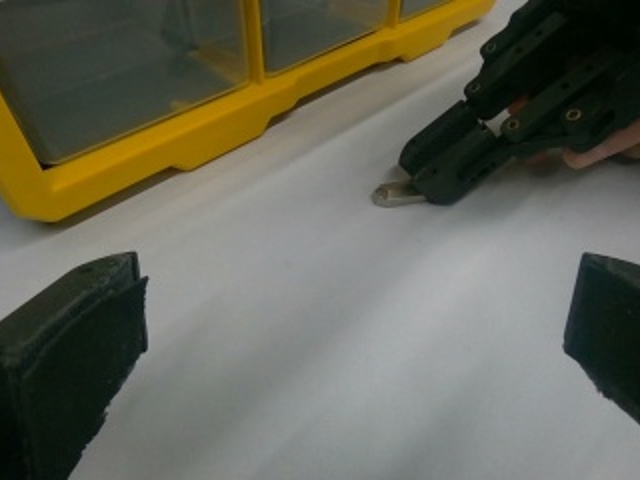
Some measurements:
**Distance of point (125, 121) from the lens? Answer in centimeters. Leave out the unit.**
19.7

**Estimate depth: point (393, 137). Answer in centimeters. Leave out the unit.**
25.7

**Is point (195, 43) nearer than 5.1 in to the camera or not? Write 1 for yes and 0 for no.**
0

